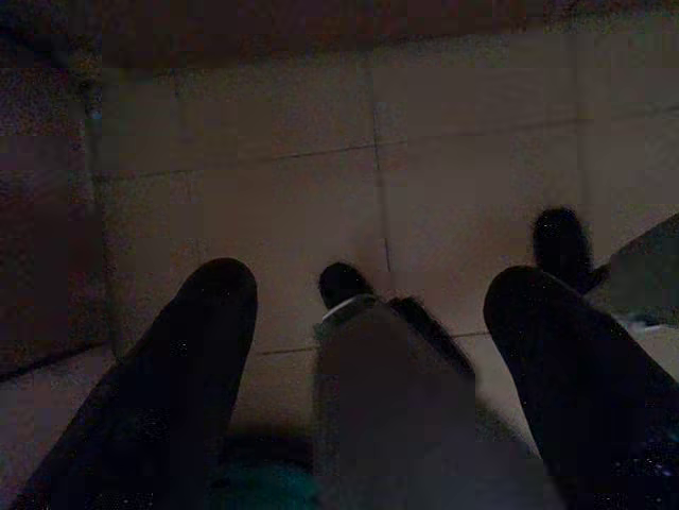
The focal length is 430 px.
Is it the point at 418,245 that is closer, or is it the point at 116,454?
the point at 116,454

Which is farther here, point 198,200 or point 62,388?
point 198,200

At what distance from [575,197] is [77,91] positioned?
700mm

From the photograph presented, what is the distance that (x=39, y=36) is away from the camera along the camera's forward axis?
51.4 centimetres

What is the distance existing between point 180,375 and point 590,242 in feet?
2.090

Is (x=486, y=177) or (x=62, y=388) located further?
(x=486, y=177)

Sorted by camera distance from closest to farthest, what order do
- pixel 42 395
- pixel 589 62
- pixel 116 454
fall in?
pixel 116 454
pixel 42 395
pixel 589 62

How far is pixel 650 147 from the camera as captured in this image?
1.878 ft

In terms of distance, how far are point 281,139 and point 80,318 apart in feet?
1.178

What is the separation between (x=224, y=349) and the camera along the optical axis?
0.081 m

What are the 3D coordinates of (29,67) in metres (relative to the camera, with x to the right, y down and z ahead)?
(-0.372, -0.218, 0.501)

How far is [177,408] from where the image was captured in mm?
60

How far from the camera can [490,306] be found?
0.337 feet

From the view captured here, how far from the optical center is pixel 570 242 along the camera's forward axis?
22.48 inches

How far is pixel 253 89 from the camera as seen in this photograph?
0.606m

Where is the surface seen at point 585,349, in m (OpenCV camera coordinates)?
(0.040, 0.016, 0.070)

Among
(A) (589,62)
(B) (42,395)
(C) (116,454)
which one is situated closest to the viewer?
(C) (116,454)

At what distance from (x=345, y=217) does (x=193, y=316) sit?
1.761 feet

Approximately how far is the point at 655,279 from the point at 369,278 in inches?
13.83

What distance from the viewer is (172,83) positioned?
2.013 feet

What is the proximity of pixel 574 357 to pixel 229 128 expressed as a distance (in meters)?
0.610

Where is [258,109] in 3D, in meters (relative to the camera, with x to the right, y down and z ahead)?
(-0.122, -0.203, 0.607)

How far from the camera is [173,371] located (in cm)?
6.4
